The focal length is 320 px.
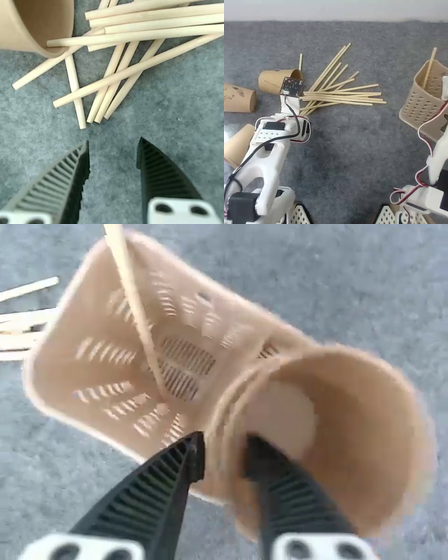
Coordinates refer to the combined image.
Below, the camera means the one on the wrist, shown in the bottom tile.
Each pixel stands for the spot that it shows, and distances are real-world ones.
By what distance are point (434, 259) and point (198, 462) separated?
0.30m

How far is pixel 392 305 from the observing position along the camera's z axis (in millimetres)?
292

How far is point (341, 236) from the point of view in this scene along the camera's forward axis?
284mm

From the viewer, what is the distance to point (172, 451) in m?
0.12

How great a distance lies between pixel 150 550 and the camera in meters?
0.08

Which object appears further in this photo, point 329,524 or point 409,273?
point 409,273

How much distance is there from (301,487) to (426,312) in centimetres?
27.6

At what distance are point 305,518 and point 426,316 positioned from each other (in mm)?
286

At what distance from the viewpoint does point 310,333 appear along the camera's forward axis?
28.6 cm

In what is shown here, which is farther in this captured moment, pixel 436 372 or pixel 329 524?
pixel 436 372

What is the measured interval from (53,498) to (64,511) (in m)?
0.02

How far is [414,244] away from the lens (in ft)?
0.95

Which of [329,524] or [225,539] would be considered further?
[225,539]

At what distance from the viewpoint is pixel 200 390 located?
0.924 ft

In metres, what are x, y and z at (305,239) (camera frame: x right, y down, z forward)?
(0.074, -0.133, 0.282)

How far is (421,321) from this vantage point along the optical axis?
0.970 feet

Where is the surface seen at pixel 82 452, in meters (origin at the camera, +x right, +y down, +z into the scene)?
(-0.120, 0.054, 0.278)
